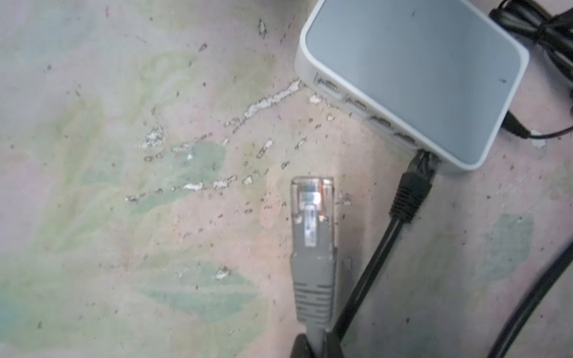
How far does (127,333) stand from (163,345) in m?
0.016

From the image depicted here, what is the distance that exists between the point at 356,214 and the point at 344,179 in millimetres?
18

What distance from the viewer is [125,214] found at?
132mm

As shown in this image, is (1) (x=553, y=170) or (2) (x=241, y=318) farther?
(1) (x=553, y=170)

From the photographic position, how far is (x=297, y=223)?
7.5cm

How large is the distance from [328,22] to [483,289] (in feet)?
0.518

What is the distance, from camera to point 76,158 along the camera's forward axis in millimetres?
132

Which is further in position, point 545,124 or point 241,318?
point 545,124

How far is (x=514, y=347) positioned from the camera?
0.477ft

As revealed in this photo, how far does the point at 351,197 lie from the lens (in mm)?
142

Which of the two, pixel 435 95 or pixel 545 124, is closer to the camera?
pixel 435 95

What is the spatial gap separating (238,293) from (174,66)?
10.6cm

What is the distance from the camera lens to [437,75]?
0.413ft

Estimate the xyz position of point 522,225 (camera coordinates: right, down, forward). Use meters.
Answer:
(0.142, 0.026, 0.150)

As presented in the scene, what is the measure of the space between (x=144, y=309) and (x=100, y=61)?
0.351 ft

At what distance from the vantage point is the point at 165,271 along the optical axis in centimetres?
13.2

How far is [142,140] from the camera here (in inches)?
5.29

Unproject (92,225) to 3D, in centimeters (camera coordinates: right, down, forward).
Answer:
(-8.5, 2.0, 13.0)

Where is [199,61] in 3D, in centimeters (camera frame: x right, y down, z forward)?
(-4.0, -5.2, 13.9)

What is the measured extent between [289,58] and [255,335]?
0.427ft

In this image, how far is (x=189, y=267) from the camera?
133 millimetres
